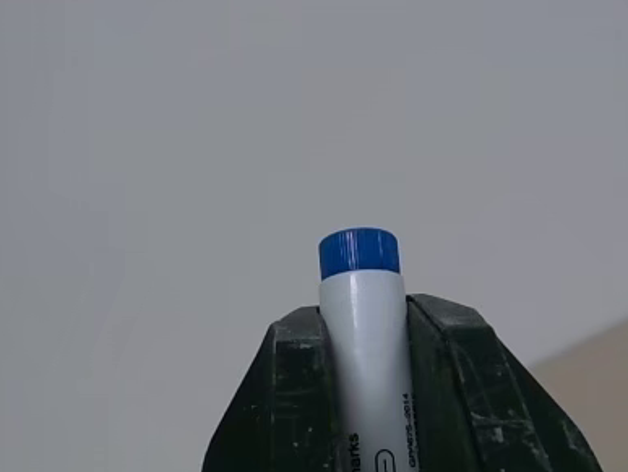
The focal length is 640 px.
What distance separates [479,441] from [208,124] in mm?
397

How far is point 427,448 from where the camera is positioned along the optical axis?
0.078 metres

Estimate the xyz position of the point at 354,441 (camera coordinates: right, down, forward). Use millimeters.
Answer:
(5, 27, 84)

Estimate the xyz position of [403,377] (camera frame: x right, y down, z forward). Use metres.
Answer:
(0.012, 0.020, 0.089)

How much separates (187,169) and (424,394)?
374 millimetres

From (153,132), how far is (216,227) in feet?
0.253

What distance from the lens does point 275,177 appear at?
0.446 m

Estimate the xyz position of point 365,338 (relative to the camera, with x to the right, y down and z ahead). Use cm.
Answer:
(0.7, 1.4, 9.0)

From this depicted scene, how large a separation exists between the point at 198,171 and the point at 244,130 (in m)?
0.042

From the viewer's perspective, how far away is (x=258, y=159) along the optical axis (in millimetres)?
444

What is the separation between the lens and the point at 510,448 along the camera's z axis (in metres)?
0.062

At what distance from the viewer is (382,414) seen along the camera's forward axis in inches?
3.36

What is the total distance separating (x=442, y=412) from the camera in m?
0.073

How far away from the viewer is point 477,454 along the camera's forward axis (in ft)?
0.203

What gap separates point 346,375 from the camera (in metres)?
0.088

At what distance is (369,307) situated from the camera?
0.093 m
